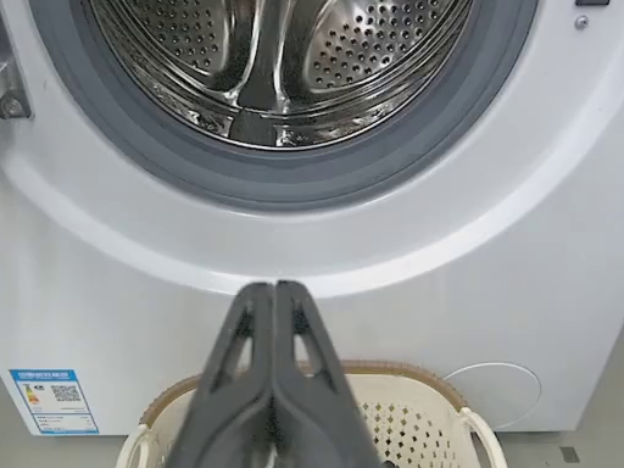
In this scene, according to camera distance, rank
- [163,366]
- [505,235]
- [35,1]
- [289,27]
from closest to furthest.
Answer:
[35,1]
[505,235]
[163,366]
[289,27]

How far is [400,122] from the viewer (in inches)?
18.30

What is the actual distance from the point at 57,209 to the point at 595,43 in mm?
418

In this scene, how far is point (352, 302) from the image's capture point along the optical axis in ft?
1.710

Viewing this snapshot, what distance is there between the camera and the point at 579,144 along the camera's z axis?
442mm

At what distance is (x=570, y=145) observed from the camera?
1.468ft

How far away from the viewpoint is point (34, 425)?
0.629m

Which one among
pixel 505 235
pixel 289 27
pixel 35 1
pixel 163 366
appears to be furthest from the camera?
pixel 289 27

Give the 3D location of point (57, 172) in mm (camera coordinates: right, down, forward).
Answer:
(-203, -49, 466)

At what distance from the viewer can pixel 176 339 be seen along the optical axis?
0.548 m

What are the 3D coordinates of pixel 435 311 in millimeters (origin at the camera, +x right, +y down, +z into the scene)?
(108, 70, 528)

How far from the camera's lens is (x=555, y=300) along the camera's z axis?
521 mm

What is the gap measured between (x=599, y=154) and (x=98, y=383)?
496mm

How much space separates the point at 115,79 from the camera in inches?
17.25

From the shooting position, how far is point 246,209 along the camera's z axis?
1.613 ft

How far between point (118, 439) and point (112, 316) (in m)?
0.221

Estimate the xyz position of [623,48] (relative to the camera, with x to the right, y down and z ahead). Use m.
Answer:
(0.209, -0.125, 0.411)

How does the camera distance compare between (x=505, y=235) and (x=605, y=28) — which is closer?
(x=605, y=28)

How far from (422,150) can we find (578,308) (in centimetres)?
21.2

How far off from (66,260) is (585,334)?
46.8 cm

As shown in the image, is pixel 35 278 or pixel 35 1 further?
pixel 35 278

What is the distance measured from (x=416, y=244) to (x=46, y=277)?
1.048 ft
